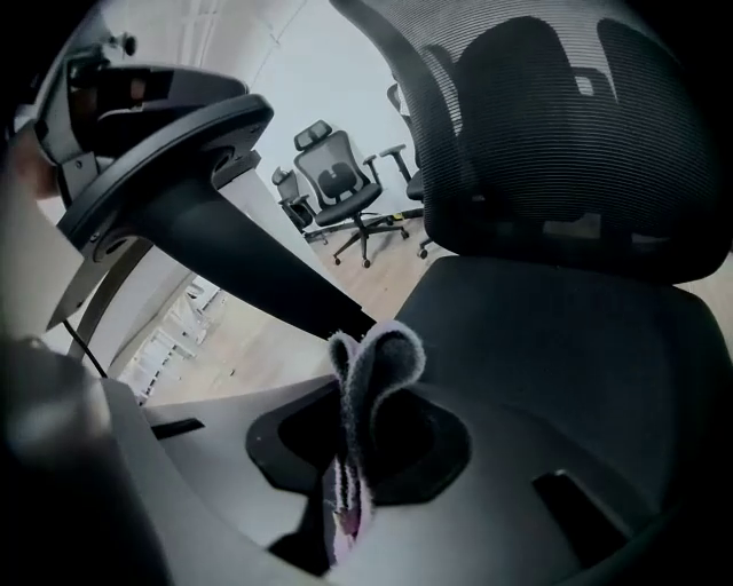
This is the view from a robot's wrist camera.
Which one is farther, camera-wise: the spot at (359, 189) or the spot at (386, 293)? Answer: The spot at (359, 189)
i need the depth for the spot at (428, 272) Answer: 10.0 inches
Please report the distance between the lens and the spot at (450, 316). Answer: 7.4 inches
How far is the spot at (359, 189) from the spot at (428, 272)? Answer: 59.5 inches
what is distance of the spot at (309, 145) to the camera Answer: 50.8 inches
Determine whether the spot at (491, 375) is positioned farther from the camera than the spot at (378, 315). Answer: No
